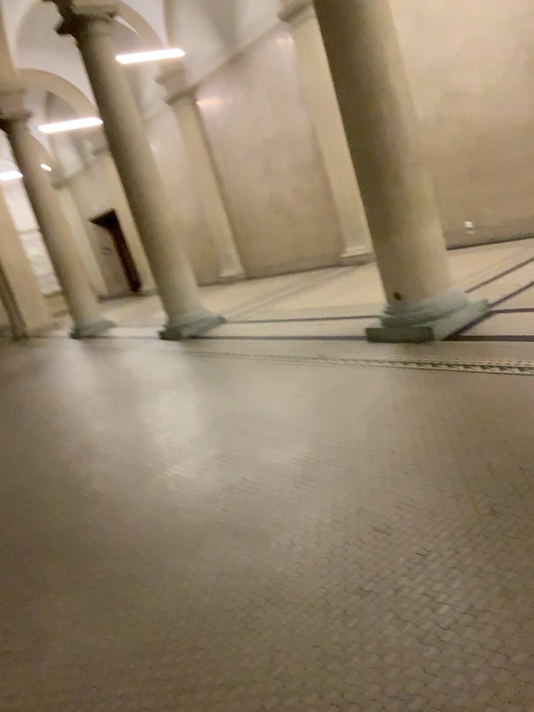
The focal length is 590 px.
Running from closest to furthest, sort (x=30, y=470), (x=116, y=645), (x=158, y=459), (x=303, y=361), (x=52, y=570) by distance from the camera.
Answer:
(x=116, y=645) → (x=52, y=570) → (x=158, y=459) → (x=30, y=470) → (x=303, y=361)

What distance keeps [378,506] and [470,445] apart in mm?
579

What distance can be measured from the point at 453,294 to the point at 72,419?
3.29 meters

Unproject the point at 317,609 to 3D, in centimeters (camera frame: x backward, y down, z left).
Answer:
(-190, 84, -17)

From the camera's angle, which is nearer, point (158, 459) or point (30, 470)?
point (158, 459)

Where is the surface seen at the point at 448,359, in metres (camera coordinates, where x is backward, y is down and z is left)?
(-3.90, 0.07, -1.20)

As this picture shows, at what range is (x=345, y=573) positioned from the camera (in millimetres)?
2037

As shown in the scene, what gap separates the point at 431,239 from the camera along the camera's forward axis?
4.70m

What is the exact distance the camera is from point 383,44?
14.2 ft

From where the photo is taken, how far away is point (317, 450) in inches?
121

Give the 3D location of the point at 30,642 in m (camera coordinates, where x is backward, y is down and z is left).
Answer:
(-2.14, 1.06, 0.85)

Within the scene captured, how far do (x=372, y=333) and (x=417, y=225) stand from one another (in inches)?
36.1

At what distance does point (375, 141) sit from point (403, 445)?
2.55 m

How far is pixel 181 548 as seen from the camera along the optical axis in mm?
2488

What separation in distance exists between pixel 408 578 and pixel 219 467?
4.88 feet

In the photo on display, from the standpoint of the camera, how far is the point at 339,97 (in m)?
4.37

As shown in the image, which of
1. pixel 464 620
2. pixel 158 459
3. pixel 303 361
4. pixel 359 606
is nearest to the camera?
pixel 464 620

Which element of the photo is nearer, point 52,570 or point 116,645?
point 116,645

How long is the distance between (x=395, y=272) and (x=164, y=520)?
111 inches

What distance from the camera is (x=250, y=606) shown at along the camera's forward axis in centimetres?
200

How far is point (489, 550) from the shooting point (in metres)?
1.94

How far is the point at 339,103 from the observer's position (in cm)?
440

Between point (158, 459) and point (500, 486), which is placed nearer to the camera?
point (500, 486)
